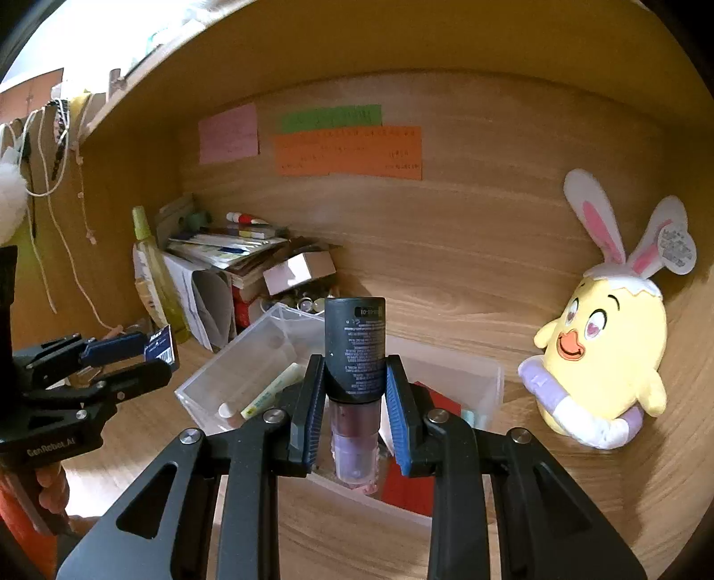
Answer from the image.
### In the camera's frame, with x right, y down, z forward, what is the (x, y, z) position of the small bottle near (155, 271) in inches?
(-10.9, -1.4, 12.4)

